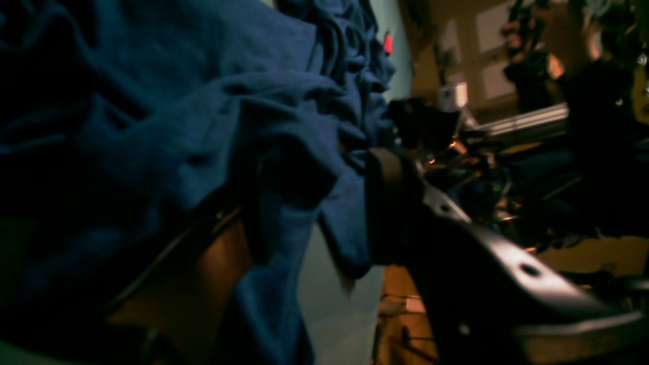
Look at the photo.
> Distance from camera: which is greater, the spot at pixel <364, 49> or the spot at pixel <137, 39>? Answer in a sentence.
That would be the spot at pixel <364, 49>.
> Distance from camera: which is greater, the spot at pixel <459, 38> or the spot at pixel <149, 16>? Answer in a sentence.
That would be the spot at pixel <459, 38>.
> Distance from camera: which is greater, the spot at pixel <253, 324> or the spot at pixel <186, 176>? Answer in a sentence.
That would be the spot at pixel <253, 324>.
